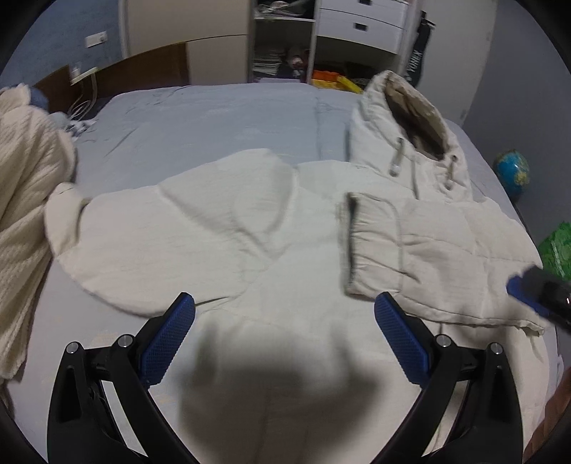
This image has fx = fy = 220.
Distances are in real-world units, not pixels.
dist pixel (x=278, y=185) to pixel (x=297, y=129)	27 cm
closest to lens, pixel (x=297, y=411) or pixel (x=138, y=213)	pixel (x=297, y=411)
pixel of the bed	(x=214, y=117)
